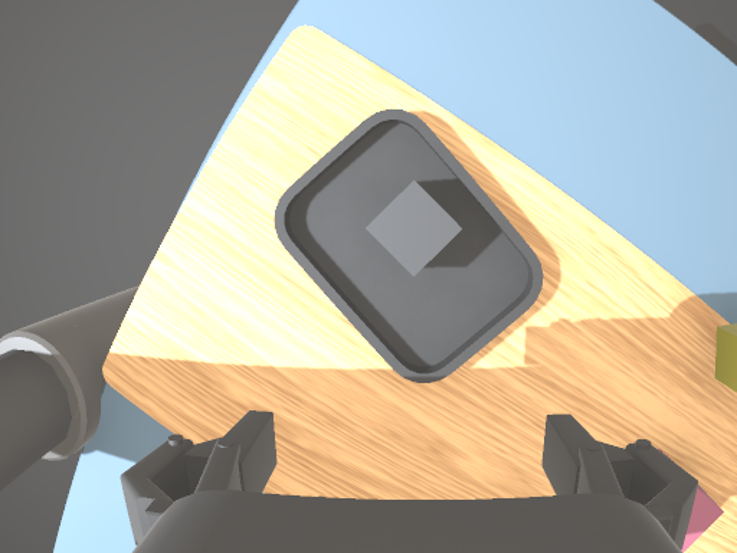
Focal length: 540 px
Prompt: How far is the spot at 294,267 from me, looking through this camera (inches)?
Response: 11.4

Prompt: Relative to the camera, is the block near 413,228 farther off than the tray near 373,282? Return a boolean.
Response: False

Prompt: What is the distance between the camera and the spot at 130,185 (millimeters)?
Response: 1220

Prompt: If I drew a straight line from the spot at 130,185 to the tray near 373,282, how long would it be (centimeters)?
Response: 113.0

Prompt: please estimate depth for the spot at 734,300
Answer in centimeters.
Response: 27.1

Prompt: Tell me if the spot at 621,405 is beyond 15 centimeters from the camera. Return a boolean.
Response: True

